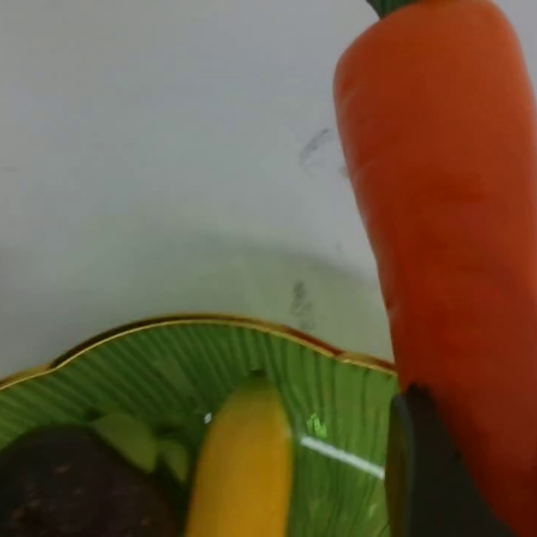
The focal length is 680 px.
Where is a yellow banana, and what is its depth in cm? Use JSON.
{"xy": [245, 461], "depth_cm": 19.9}
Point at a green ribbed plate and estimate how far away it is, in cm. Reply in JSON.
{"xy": [159, 370], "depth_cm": 22.2}
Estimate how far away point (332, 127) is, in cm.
25.8
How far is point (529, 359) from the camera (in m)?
0.104
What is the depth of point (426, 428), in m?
0.096
